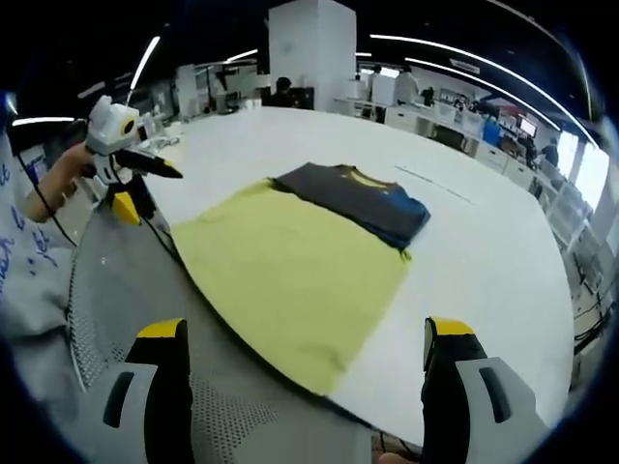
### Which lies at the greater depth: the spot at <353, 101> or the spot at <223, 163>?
spot at <353, 101>

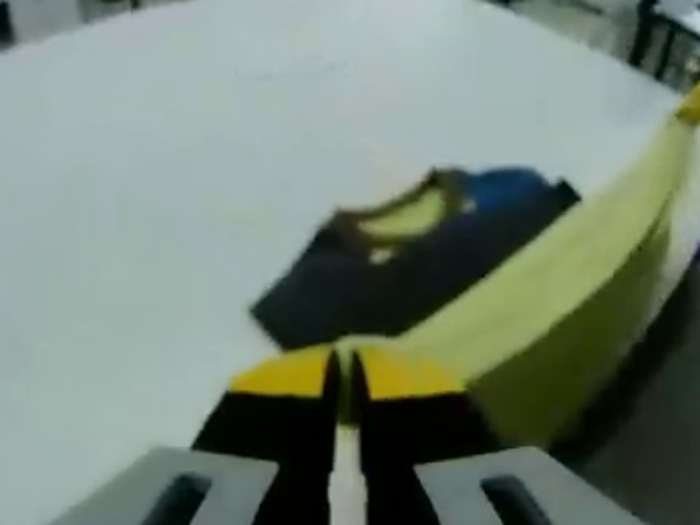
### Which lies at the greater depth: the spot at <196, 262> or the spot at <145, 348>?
spot at <196, 262>

